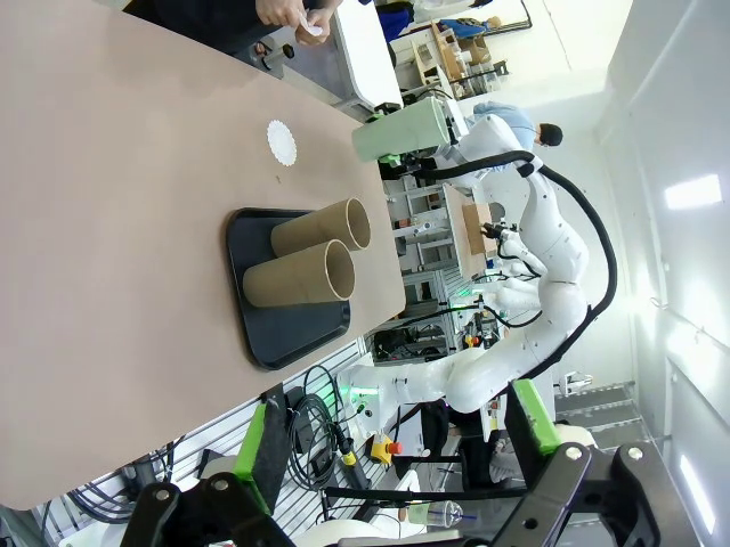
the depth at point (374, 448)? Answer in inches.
approximately 46.1 in
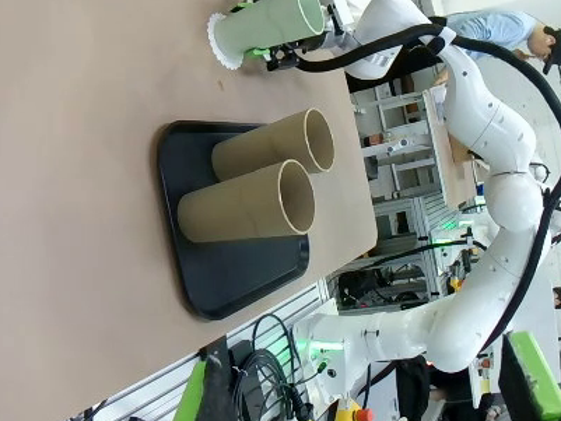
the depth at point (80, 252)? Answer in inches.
approximately 19.4 in
